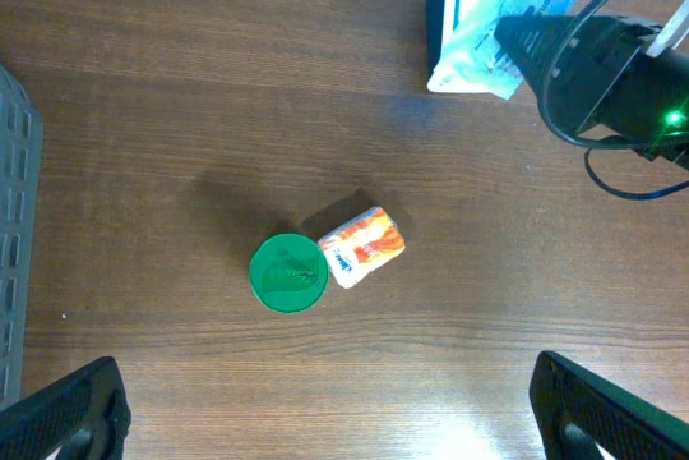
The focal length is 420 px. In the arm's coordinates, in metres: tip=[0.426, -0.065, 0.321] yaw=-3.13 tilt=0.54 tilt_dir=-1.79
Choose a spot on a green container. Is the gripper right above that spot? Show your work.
Green container: pixel (287, 263)
Spot straight below the gripper: (287, 291)
Offset right in the picture ≈ 0.000 m
Offset up in the picture ≈ 0.023 m
Picture right, in the arm's axes = (cos(yaw), sin(yaw)) = (cos(-3.13), sin(-3.13)) = (-1.000, -0.012)
Picture up, in the arm's axes = (-sin(yaw), cos(yaw)) = (0.012, -1.000)
Move = offset right · picture right + offset up · picture up = 0.000 · (-1.000, -0.012) + 0.023 · (0.012, -1.000) = (0.000, -0.023) m
Target = tip + move = (0.426, -0.065) + (0.000, -0.023) = (0.426, -0.088) m
Length of the move = √(0.000² + (-0.023)²) = 0.023 m
Lined up (within 0.02 m)? 0.023 ≥ 0.02, so no
